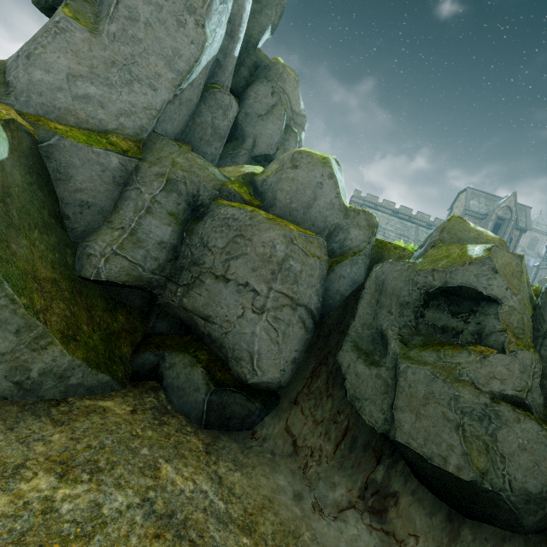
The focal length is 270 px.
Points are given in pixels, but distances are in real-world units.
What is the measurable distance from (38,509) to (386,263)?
813cm

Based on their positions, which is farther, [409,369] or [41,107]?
[41,107]

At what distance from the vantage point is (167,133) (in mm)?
10070

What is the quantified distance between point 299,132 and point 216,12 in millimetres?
7590

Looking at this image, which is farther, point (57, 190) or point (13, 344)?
point (57, 190)

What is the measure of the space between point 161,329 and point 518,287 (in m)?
9.24

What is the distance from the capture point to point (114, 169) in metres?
7.78

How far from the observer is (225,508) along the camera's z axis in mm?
5168

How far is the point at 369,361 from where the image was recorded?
22.1 feet

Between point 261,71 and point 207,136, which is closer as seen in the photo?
point 207,136

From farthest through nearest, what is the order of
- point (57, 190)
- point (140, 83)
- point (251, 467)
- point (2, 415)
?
point (140, 83) > point (57, 190) > point (251, 467) > point (2, 415)

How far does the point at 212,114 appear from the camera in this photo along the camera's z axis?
1186cm

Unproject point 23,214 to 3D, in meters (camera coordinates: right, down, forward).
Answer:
(-5.70, -1.35, 6.24)

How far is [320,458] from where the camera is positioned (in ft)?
22.8

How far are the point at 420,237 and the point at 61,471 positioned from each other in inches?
1941

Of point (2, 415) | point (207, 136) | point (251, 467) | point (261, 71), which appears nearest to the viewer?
point (2, 415)

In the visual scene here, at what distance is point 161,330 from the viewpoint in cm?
887

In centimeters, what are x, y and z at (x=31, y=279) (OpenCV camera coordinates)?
(-529, 14, 598)

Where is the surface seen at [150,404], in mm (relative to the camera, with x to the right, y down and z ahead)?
(-3207, 3431, 7152)

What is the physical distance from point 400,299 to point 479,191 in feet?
169

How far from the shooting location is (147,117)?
8812 mm

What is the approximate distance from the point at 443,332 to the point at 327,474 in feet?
14.2

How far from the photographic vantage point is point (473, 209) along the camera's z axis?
4322 centimetres
